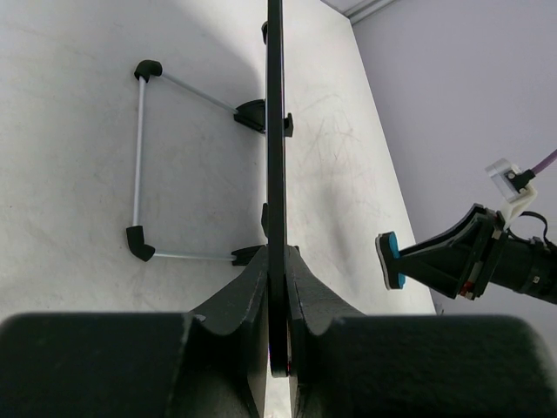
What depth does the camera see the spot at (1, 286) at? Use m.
The spot at (1, 286) sits about 0.169m away.
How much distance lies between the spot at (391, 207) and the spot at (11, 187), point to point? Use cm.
65.2cm or so.
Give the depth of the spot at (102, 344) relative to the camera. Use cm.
The camera is 3.2cm from the spot at (102, 344).
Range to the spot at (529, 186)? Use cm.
The spot at (529, 186) sits about 34.4cm away.
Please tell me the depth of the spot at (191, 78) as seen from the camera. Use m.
It's 0.308m away.
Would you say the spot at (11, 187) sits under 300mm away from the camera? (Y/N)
Y.
